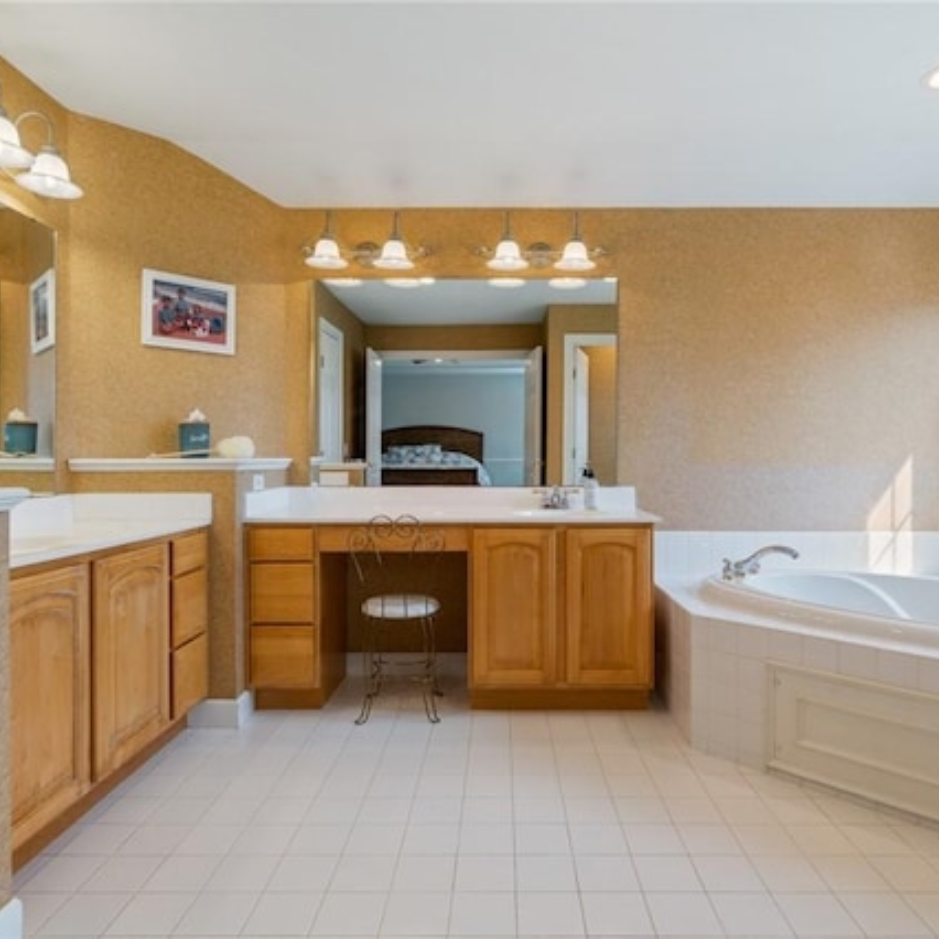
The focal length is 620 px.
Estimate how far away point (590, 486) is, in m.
3.121
